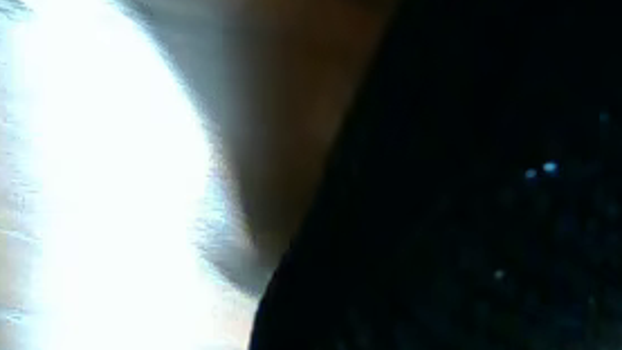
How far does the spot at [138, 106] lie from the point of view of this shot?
The depth is 7.2 centimetres.
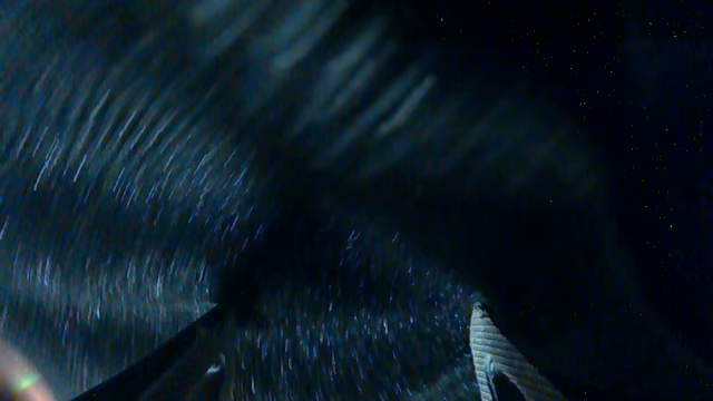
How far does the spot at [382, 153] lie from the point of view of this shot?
The depth is 8.7 centimetres.
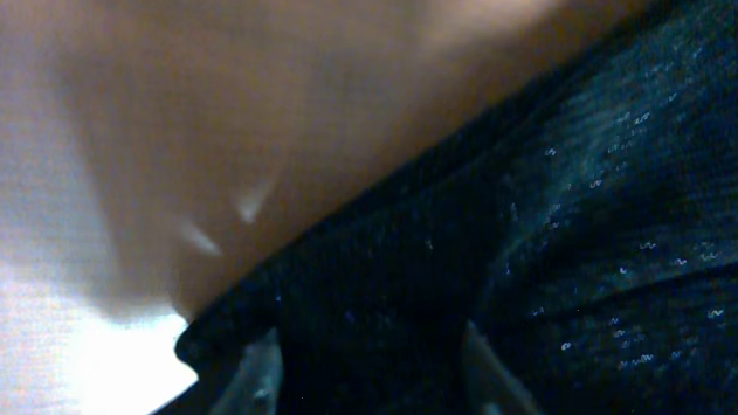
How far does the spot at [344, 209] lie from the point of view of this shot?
The depth is 10.3 centimetres.
